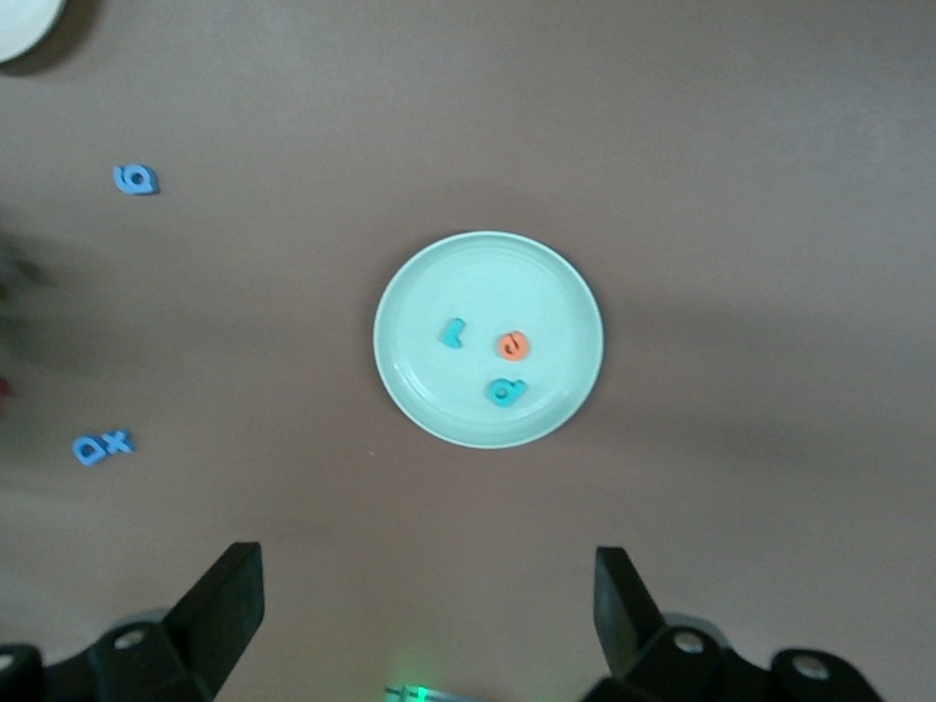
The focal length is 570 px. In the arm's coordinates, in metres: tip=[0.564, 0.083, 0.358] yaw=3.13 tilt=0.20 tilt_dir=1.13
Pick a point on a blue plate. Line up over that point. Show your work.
Blue plate: at (476, 288)
Going straight down, the gripper lands at: (488, 302)
Gap right in the picture ≈ -0.011 m
Gap up in the picture ≈ 0.012 m
Picture right, in the arm's axes = (cos(yaw), sin(yaw)) = (cos(3.13), sin(3.13)) = (-1.000, 0.012)
Picture up, in the arm's axes = (-sin(yaw), cos(yaw)) = (-0.012, -1.000)
Move = gap right · picture right + gap up · picture up = -0.011 · (-1.000, 0.012) + 0.012 · (-0.012, -1.000) = (0.011, -0.012) m
New position = tip + move = (0.564, 0.083) + (0.011, -0.012) = (0.575, 0.071) m
Distance to move = √(0.011² + (-0.012)²) = 0.016 m
Lined up already (within 0.02 m)? 0.016 < 0.02, so yes
